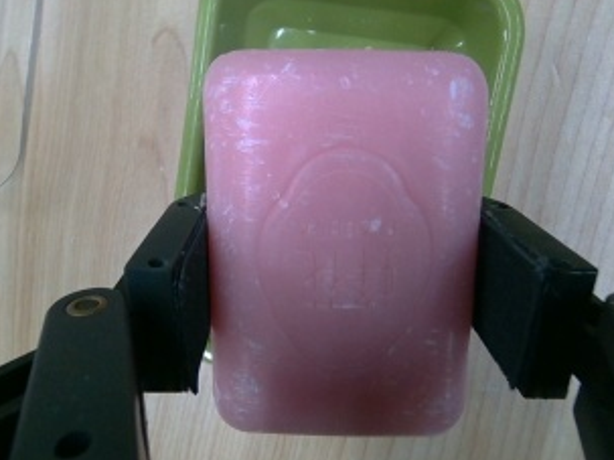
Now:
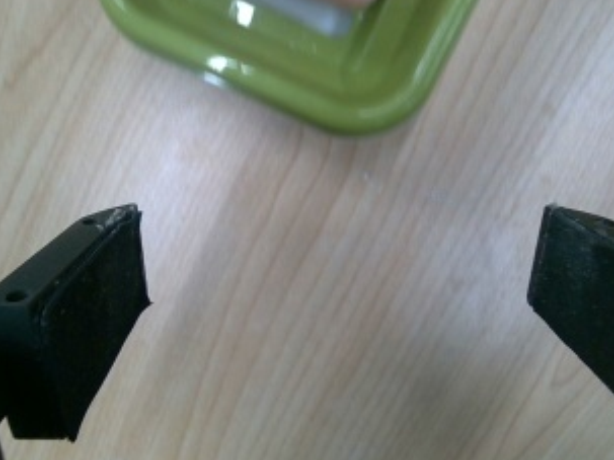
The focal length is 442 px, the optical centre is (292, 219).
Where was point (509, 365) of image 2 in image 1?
out of view
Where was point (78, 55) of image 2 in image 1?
hidden
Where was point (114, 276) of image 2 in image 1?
on the gripper
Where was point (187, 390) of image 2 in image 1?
out of view
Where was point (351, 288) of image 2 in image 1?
out of view
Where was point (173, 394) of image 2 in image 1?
out of view
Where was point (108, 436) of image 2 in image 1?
out of view
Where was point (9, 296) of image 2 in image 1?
on the gripper
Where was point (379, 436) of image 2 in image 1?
out of view
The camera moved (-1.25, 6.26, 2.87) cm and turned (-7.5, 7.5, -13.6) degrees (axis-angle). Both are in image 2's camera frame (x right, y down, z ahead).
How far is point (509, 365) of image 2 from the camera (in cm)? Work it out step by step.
In image 1: out of view, so can't triangulate
Estimated depth ≈ 16.5 cm
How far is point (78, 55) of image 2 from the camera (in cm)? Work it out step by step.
In image 1: hidden, so can't triangulate
Estimated depth ≈ 14.3 cm
